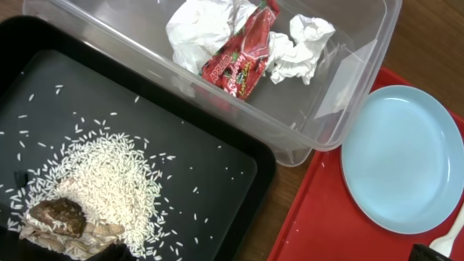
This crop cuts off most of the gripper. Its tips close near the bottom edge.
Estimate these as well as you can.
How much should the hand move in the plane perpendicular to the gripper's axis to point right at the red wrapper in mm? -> left by 41mm; up by 24mm
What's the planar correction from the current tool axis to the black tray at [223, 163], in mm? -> left by 52mm; down by 68mm
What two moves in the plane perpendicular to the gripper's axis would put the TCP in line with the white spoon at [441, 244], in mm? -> right by 217mm; down by 186mm
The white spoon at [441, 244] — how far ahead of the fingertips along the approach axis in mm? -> 205mm
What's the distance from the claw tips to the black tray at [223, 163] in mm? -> 221mm
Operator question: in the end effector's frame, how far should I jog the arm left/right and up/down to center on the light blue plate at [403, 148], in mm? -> right by 171mm; down by 79mm
